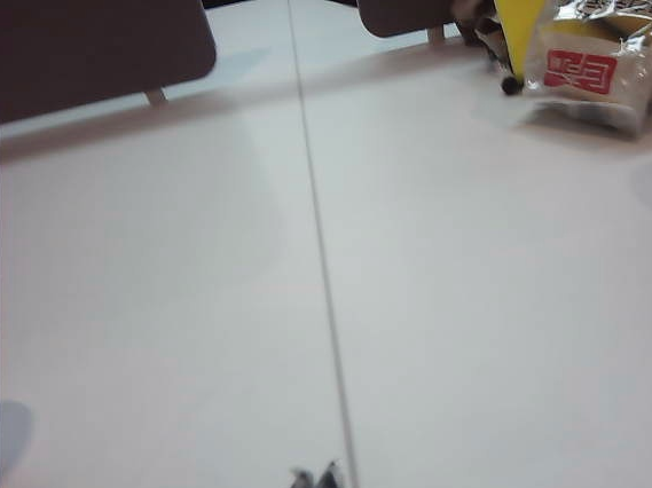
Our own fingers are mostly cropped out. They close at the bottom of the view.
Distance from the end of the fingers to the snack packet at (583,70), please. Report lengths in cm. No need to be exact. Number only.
42

